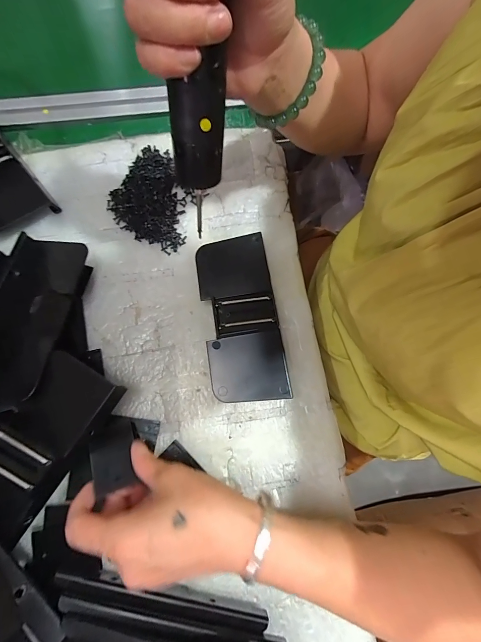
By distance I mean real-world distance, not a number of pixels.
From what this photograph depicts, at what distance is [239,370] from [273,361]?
0.033 metres

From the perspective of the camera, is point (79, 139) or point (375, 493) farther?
point (375, 493)

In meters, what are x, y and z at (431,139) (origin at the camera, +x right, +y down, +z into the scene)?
(0.115, -0.109, 0.184)

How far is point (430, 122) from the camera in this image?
0.599 feet

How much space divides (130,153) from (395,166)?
0.294m

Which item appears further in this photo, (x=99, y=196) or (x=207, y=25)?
(x=99, y=196)

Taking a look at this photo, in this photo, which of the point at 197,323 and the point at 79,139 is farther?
the point at 79,139

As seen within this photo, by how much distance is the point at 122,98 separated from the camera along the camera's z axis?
389 millimetres

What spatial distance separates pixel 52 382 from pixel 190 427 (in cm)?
12.7

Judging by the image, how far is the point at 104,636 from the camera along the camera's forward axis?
0.683 feet

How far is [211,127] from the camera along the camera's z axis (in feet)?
0.609

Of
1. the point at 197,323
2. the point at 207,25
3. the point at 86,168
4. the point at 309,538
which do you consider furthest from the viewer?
the point at 86,168

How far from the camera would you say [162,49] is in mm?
152

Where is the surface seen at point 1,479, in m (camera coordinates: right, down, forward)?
(-0.181, 0.119, 0.232)

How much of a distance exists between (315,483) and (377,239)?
8.63 inches

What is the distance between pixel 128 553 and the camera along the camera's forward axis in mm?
190

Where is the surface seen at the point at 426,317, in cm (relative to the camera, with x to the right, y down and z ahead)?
(11.7, -0.2, 19.3)

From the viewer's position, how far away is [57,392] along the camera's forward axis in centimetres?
26.3

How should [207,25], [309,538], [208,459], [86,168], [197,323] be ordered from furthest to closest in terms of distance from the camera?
[86,168]
[197,323]
[208,459]
[309,538]
[207,25]

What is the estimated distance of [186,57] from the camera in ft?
0.500

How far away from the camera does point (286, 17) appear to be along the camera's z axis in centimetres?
16.5

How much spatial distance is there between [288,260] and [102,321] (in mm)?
204

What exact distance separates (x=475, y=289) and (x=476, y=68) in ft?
0.378
